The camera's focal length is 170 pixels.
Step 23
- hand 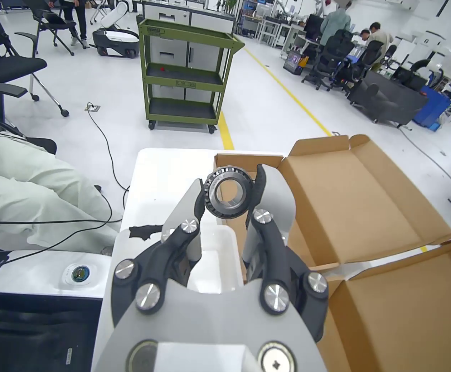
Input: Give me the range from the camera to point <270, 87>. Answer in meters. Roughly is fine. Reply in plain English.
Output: I'd estimate 2.7 metres.
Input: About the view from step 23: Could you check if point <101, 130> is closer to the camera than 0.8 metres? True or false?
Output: False
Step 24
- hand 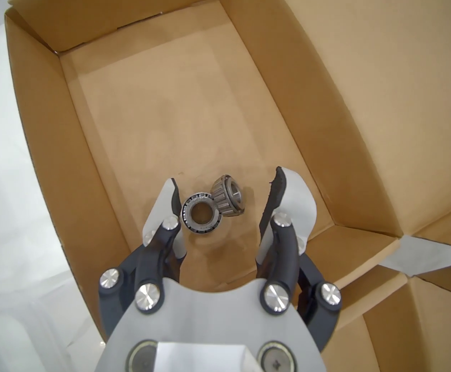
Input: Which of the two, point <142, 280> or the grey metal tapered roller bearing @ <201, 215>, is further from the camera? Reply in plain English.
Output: The grey metal tapered roller bearing @ <201, 215>, it's more distant.
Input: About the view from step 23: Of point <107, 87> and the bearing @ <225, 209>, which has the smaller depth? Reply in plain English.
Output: the bearing @ <225, 209>
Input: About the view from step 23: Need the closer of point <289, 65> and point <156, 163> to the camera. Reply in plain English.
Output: That would be point <156, 163>.
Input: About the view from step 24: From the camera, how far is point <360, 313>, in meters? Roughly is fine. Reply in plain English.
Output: It's roughly 0.1 metres from the lens.
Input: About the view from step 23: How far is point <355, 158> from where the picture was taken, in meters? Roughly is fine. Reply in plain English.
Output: Roughly 0.5 metres from the viewpoint.
